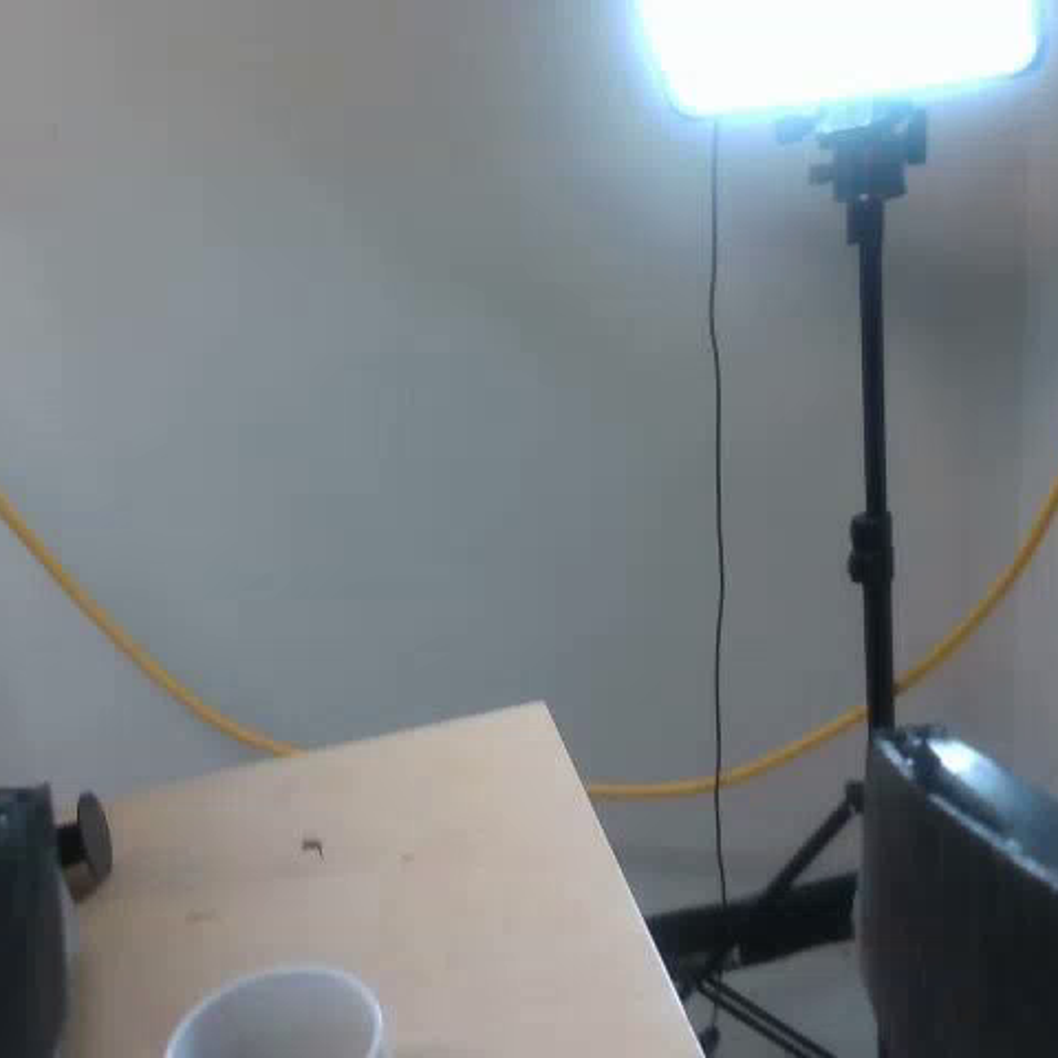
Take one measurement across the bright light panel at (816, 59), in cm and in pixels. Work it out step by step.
Physical size ≈ 24.3 cm
Edge pixels: (651, 59), (1032, 59)
Size in the image = 1032 - 651 = 381 px
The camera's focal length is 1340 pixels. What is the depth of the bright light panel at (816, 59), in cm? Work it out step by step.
Distance from the camera = focal length * physical size / size in the image = 1340 * 24.3 / 381 = 85.5 cm
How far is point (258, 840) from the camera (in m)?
0.766
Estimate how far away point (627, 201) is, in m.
1.257
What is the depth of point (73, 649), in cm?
129.9
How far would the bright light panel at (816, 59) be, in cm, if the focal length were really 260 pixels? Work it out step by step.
Distance from the camera = focal length * physical size / size in the image = 260 * 24.3 / 381 = 16.6 cm
